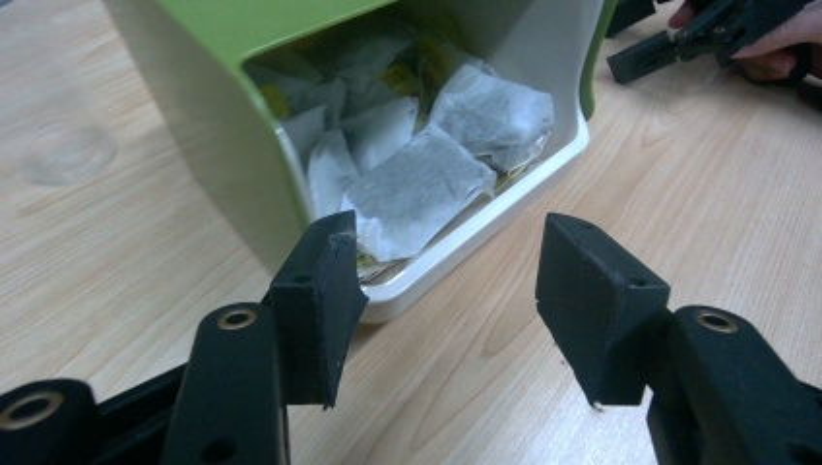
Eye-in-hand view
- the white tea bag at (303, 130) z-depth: 16.4 cm
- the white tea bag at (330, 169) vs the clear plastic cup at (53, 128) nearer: the white tea bag
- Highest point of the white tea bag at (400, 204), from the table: 6.5 cm
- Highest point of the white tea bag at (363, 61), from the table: 7.0 cm
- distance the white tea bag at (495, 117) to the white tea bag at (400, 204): 6.1 cm
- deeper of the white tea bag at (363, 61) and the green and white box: the white tea bag
